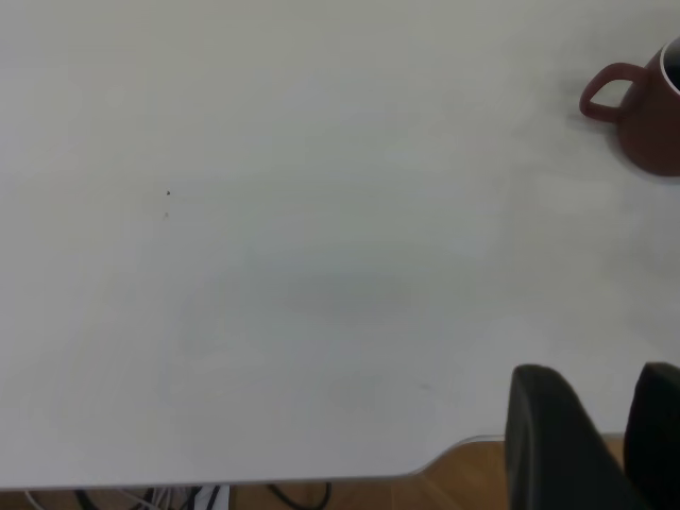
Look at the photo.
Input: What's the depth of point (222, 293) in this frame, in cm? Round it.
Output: Around 50 cm.
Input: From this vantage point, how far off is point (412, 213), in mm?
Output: Around 528 mm.
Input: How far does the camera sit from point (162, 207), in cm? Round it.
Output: Around 53 cm.
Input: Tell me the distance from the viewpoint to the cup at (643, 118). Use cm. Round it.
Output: Around 52 cm.
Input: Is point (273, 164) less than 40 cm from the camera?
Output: No.
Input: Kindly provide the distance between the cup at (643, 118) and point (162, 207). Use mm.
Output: Around 390 mm.
